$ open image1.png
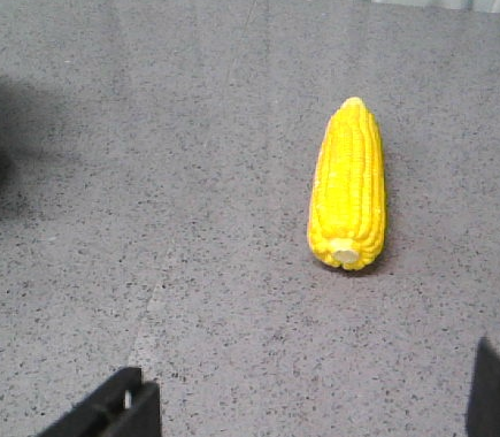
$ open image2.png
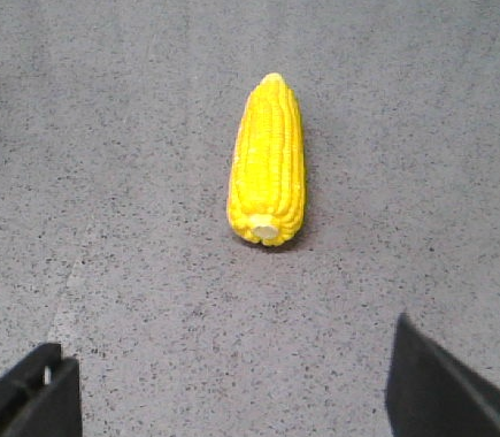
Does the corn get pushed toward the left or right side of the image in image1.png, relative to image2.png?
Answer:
right
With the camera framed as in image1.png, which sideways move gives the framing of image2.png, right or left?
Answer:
right
